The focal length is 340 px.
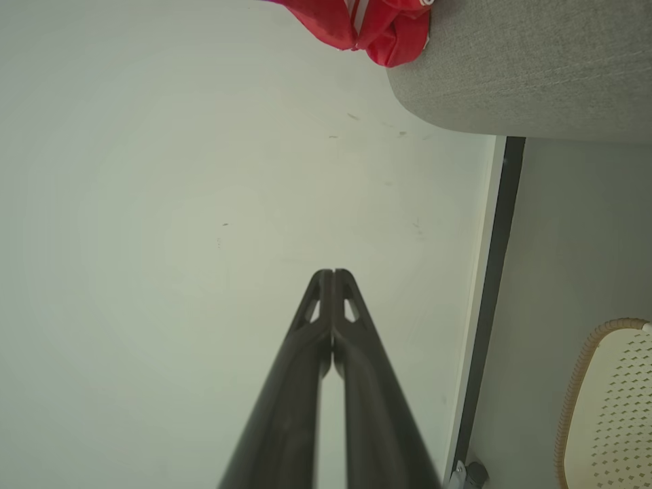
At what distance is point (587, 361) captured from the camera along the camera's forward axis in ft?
1.176

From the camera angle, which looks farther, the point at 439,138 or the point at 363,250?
the point at 363,250

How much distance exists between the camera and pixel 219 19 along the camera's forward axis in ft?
1.742

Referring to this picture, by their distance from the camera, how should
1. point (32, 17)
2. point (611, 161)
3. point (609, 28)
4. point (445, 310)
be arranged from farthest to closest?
point (445, 310) → point (32, 17) → point (611, 161) → point (609, 28)

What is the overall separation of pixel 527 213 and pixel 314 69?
480 millimetres

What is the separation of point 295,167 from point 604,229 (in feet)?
1.690

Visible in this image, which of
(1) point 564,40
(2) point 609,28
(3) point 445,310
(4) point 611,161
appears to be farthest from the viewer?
(3) point 445,310

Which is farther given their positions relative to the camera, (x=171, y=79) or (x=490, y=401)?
(x=490, y=401)

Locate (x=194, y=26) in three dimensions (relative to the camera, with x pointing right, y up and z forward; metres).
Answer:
(-0.202, 0.336, 0.532)

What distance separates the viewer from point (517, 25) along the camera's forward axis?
0.183 m

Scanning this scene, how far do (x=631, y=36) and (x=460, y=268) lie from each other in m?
0.618

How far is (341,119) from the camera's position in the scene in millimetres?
590

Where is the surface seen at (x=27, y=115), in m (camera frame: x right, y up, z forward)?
(-0.488, 0.211, 0.556)

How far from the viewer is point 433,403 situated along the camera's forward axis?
0.837m

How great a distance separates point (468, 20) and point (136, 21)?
0.524m

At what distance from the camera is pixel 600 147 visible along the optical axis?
0.472m

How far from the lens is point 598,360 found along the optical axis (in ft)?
1.163

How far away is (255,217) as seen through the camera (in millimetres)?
642

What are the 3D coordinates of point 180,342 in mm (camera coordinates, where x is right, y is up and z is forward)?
(-320, -217, 724)

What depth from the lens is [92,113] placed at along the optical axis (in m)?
0.564

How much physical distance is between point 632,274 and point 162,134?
2.503 ft

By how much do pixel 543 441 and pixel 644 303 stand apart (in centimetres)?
36.3

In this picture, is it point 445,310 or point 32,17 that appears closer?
point 32,17
